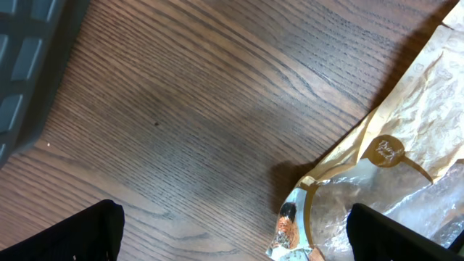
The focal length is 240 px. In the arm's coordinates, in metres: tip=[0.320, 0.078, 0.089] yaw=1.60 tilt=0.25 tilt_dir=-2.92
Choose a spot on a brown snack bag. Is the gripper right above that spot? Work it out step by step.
Brown snack bag: pixel (390, 170)
Going straight down, the gripper lands at: (238, 147)
Error right in the picture: about 0.106 m
Error up in the picture: about -0.005 m
Picture right, in the arm's axes = (cos(yaw), sin(yaw)) = (cos(1.60), sin(1.60)) = (-0.029, 1.000)
Picture up, in the arm's axes = (-sin(yaw), cos(yaw)) = (-1.000, -0.029)
Move = error right * picture right + error up * picture up = 0.106 * (-0.029, 1.000) + (-0.005) * (-1.000, -0.029) = (0.002, 0.106) m
Target = tip + move = (0.320, 0.078) + (0.002, 0.106) = (0.322, 0.184) m
Distance to move = sqrt(0.002^2 + 0.106^2) = 0.106 m
Lined up (within 0.02 m)? 0.106 >= 0.02, so no
